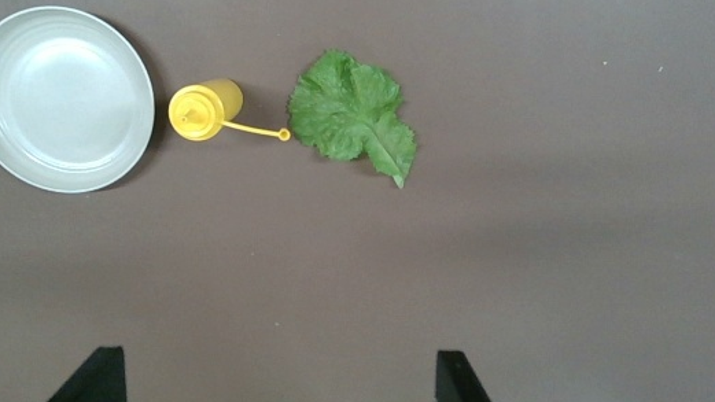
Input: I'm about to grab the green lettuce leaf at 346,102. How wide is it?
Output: 5.6 in
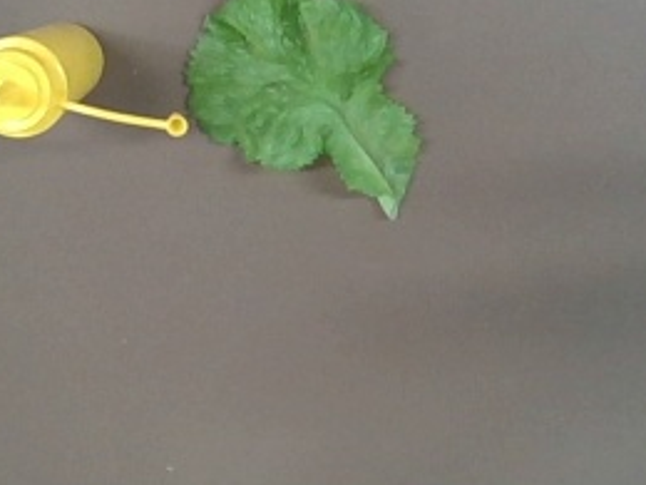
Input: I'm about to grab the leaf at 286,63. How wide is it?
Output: 5.5 in
